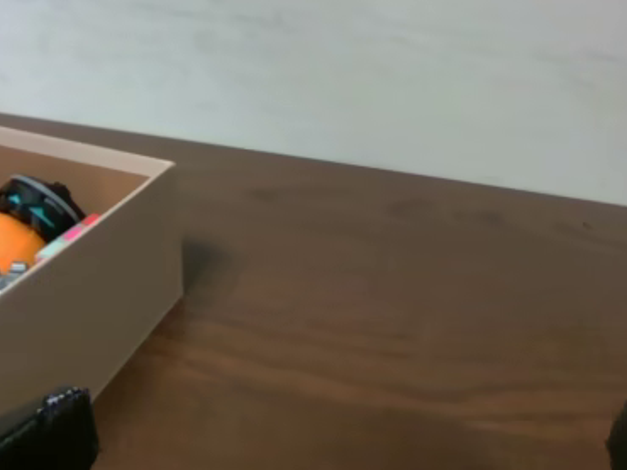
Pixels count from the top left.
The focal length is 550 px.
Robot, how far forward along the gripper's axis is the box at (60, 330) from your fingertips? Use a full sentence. To be level with the box at (60, 330), the gripper must still advance 14.5 cm.
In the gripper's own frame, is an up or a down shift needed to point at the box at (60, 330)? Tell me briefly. Move the gripper down.
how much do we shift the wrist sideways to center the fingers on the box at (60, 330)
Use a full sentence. The arm's lateral step to align the jaws with the box at (60, 330) is 13.7 cm to the left.
